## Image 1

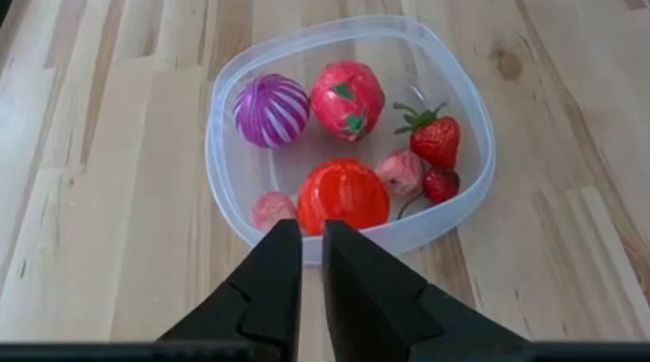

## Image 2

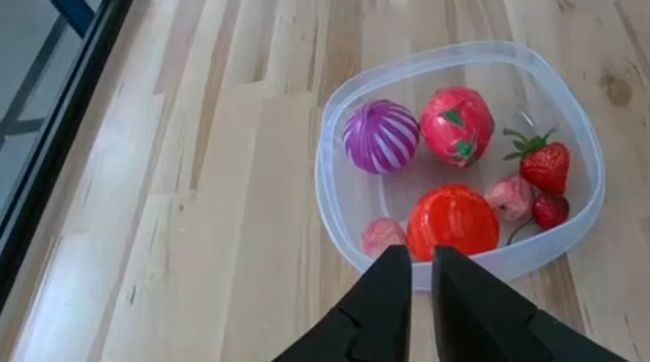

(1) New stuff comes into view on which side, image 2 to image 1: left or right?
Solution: right
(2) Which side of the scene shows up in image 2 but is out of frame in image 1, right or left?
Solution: left
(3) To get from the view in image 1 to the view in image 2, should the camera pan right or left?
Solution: left
